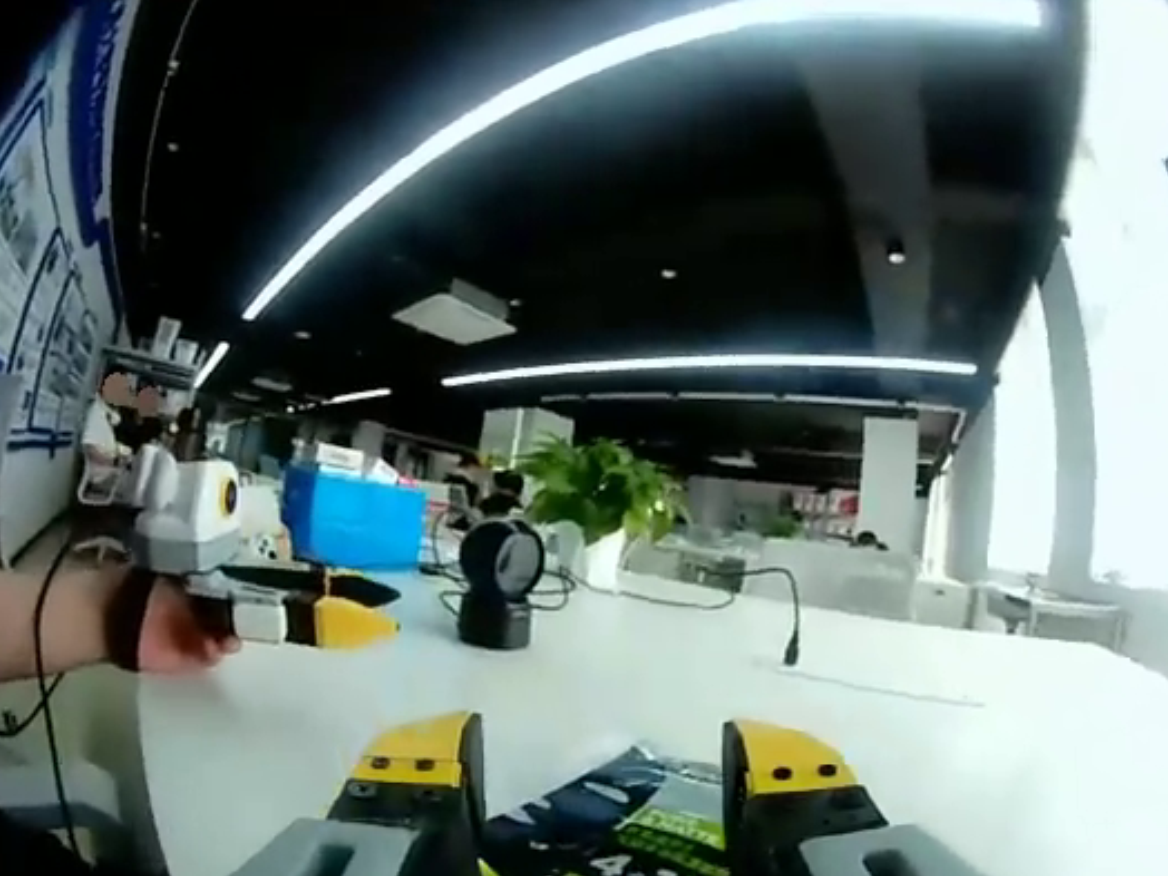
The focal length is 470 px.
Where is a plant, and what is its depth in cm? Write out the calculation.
Position in the image: (600, 487)
Edge pixels: (531, 490), (680, 490)
Apparent size = 680 - 531 = 149 px
True size ≈ 32.0 cm
Depth = focal length · true size / apparent size = 470 · 32.0 / 149 = 100.9 cm
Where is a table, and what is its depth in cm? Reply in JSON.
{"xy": [952, 725], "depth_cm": 32.6}
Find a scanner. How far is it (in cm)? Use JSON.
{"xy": [495, 580], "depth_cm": 45.6}
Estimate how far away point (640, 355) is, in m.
4.55
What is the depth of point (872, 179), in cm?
184.5
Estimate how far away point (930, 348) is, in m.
3.28
